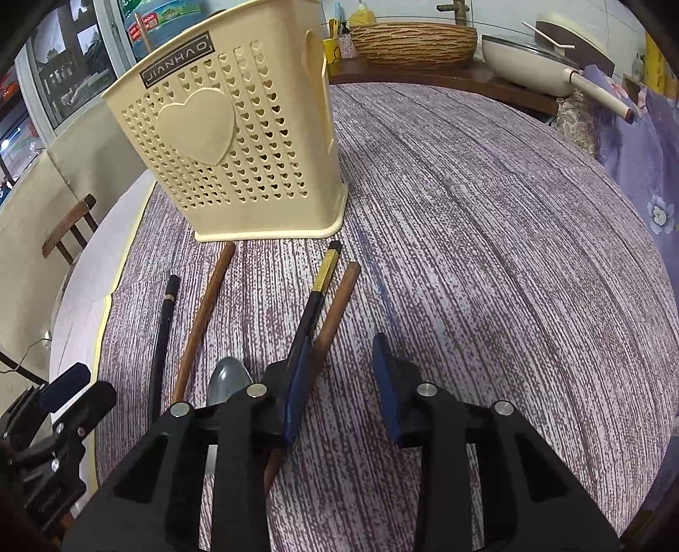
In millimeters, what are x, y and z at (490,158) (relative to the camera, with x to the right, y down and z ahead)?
(153, -118, 215)

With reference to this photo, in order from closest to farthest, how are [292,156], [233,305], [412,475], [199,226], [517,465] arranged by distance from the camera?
[517,465] → [412,475] → [292,156] → [233,305] → [199,226]

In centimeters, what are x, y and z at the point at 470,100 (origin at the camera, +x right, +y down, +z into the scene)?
(21.8, -28.9, 32.4)

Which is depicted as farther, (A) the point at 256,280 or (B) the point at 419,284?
(A) the point at 256,280

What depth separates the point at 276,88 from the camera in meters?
0.095

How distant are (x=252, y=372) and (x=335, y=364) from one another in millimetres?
46

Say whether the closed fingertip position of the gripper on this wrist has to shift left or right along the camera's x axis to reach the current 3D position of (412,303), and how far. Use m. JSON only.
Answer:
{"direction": "right", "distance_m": 0.039}

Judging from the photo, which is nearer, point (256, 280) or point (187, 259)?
point (256, 280)

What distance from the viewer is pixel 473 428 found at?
62 mm

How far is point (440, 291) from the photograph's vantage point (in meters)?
0.142

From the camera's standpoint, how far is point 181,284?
0.586 ft

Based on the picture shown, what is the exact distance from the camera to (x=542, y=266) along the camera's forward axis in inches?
5.39

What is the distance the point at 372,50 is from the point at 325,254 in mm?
677

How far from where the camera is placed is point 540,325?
4.55 inches

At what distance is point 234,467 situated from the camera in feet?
0.151

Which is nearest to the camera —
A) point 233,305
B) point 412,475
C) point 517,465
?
point 517,465

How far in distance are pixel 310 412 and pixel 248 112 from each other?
0.152 metres

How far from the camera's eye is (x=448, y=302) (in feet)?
0.449

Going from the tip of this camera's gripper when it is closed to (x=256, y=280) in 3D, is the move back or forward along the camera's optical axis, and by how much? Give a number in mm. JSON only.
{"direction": "forward", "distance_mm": 38}

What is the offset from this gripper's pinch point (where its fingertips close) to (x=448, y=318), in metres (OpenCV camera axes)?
(0.057, -0.013, 0.002)

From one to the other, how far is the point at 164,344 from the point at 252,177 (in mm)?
127

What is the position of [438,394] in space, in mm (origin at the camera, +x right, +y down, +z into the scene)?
(32, 39, 74)

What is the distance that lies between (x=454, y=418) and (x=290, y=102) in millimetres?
141

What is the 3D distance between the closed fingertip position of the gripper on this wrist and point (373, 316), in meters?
0.024

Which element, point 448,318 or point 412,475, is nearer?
point 412,475

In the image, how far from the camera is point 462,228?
0.541 ft

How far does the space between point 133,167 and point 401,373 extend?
3.494 feet
